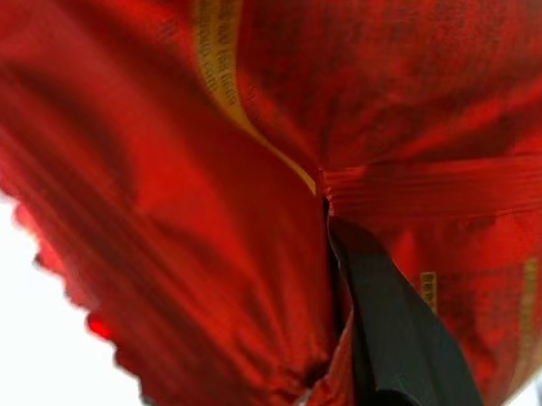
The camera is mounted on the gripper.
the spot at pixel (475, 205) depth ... 11cm.
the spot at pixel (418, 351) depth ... 7cm.
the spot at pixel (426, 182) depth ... 11cm.
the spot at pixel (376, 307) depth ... 7cm.
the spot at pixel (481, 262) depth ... 11cm.
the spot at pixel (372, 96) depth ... 10cm.
